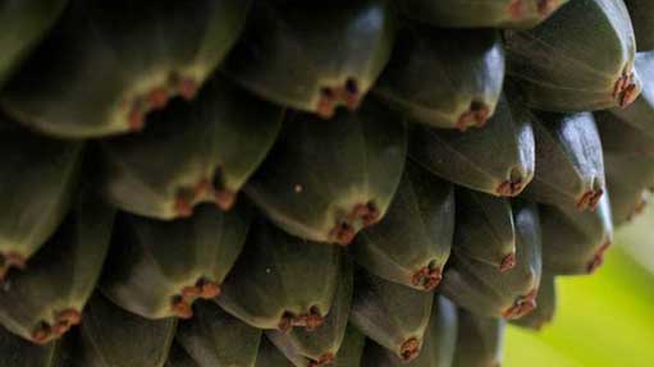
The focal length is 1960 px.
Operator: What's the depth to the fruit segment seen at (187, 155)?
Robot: Relative to the camera, the fruit segment seen at (187, 155) sits at a depth of 25 cm.
